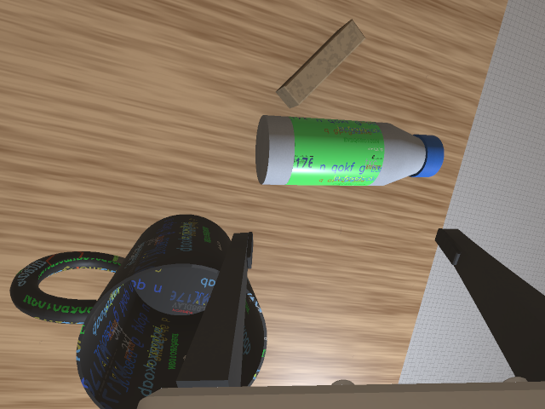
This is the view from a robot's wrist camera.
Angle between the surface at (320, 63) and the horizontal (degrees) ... 0
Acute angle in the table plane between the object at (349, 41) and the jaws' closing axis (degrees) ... 43
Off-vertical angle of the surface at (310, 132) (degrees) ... 57
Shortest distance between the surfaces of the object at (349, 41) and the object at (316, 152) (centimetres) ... 0.7
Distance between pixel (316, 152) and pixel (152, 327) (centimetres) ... 14.6
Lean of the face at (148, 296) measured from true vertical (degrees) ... 89
